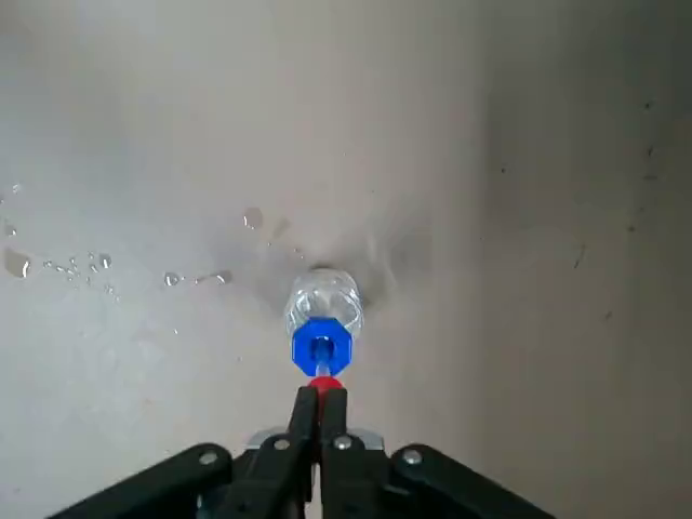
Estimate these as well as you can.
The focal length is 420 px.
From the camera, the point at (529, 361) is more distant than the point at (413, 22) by 5.2 cm.
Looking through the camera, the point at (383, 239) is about 33.7 cm away.
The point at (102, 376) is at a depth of 35.4 cm.
